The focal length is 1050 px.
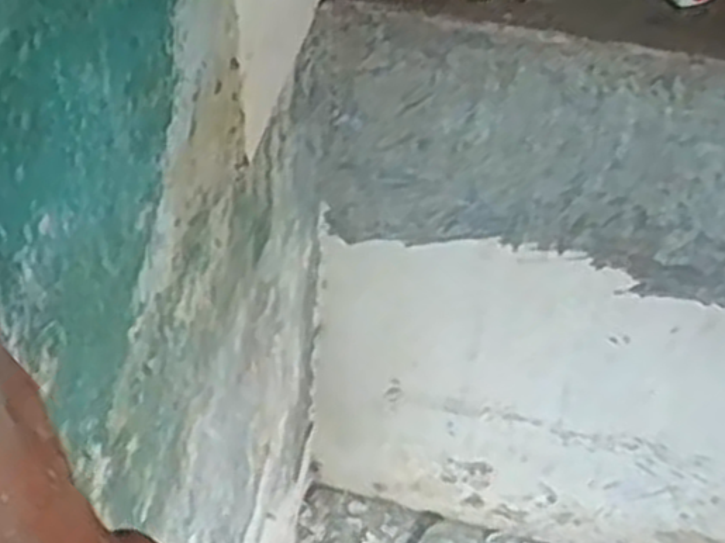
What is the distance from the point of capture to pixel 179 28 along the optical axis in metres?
0.61

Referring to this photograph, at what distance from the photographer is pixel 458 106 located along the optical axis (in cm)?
105.8

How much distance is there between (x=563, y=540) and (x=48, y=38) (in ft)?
4.43

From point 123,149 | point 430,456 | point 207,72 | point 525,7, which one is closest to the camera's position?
point 123,149

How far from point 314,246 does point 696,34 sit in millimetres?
480

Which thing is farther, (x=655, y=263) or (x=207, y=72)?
(x=655, y=263)

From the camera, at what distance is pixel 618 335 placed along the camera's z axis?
126.1cm

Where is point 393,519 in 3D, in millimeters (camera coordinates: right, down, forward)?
(44, 377, 1650)

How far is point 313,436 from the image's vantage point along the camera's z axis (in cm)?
156.4

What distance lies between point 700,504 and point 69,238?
1174 millimetres

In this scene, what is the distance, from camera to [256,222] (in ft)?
3.01

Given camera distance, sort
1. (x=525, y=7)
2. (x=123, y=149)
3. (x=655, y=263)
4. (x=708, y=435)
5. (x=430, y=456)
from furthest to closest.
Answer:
(x=430, y=456) → (x=708, y=435) → (x=655, y=263) → (x=525, y=7) → (x=123, y=149)

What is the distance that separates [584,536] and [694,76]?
84.1cm

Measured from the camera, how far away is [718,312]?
1194 millimetres

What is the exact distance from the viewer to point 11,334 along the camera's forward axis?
18.58 inches

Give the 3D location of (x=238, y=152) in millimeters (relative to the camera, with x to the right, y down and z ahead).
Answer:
(-95, -91, 797)

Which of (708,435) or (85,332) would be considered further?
(708,435)

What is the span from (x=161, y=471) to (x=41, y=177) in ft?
1.19

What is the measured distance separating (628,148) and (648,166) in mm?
29

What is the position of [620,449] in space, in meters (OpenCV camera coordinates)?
(0.328, 0.228, 1.428)

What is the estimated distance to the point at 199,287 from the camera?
77.5 cm

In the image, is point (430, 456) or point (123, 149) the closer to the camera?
point (123, 149)

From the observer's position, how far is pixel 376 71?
1.04m
